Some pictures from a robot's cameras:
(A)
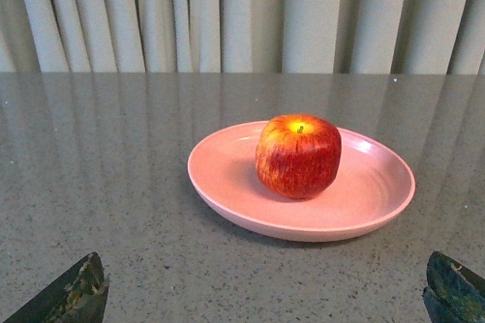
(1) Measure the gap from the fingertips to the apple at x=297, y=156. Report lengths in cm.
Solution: Approx. 20.2 centimeters
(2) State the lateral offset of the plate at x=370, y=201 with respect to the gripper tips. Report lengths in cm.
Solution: 11.7 centimeters right
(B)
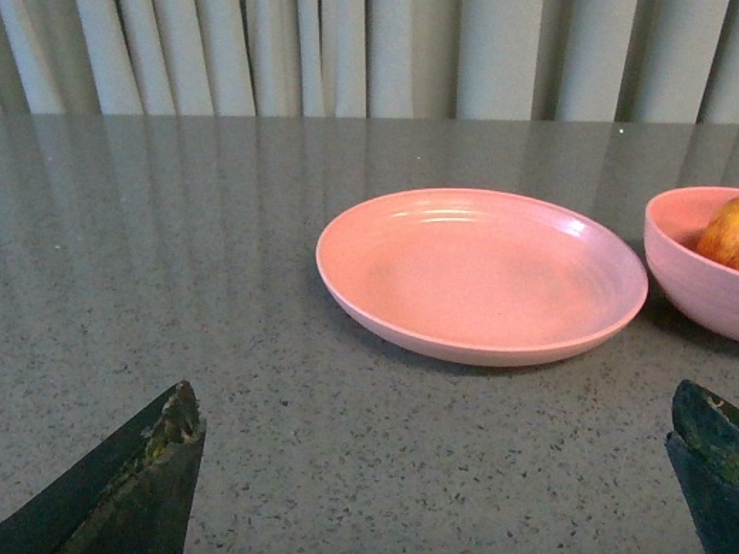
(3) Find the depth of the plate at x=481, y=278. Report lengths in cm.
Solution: Approx. 36.2 centimeters
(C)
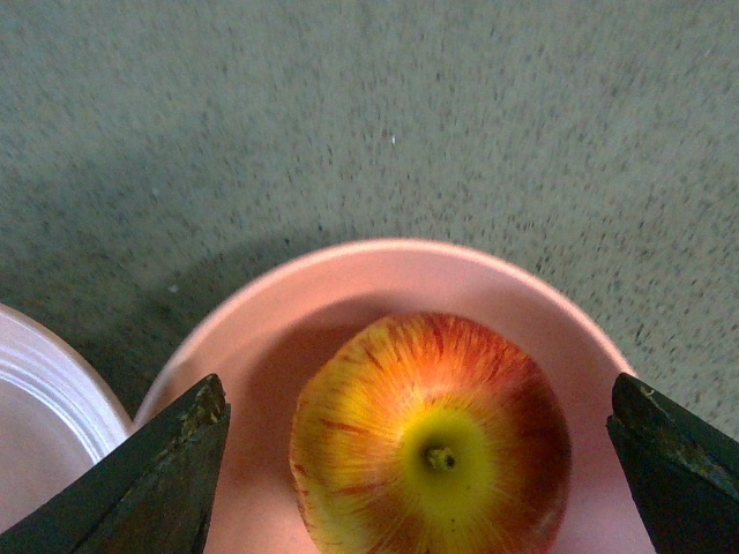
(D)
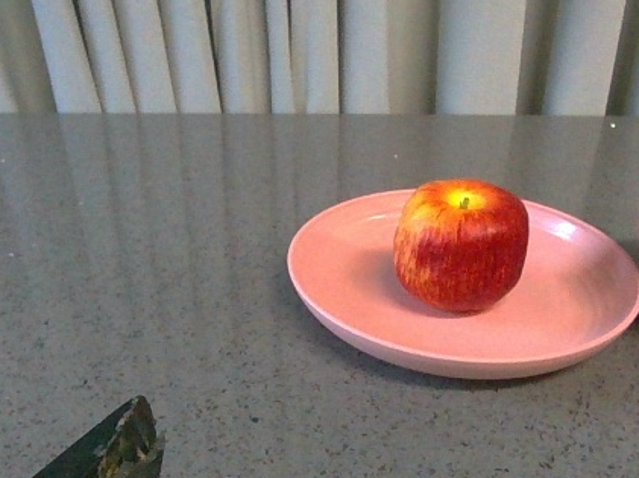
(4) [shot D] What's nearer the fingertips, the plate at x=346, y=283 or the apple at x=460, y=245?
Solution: The apple
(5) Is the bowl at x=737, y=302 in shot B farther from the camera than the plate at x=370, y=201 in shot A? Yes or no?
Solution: No
